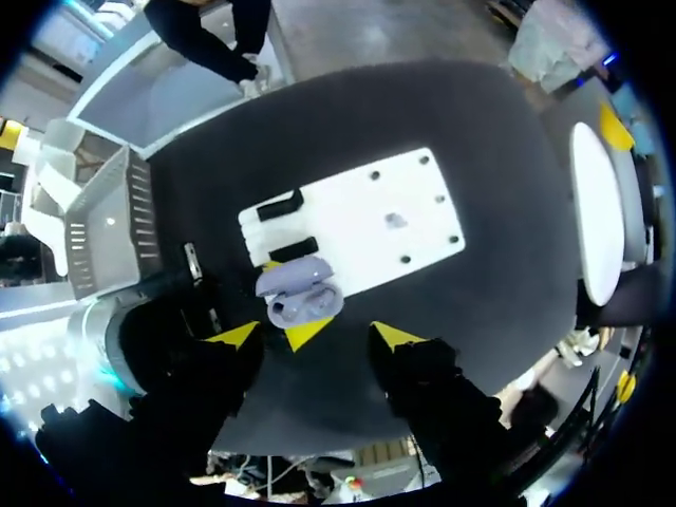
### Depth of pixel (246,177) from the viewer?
~30.3 cm.

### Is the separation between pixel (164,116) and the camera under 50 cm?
No.

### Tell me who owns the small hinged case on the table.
The photo can't show who owns the case.

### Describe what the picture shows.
A wide-angle view looks down past a gripper's yellow tips at a dark table, where a small open case sits beside a white board, with a basket and a person's legs near the edges.

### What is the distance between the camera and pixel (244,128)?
~30.3 cm.

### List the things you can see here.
There's a dark table, a white board with black pieces on it, a small open case, a slatted plastic basket, yellow-tipped gripper fingers and part of a person.

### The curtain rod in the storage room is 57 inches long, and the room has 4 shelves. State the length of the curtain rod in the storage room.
57 inches

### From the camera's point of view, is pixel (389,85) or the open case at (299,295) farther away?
Pixel (389,85).

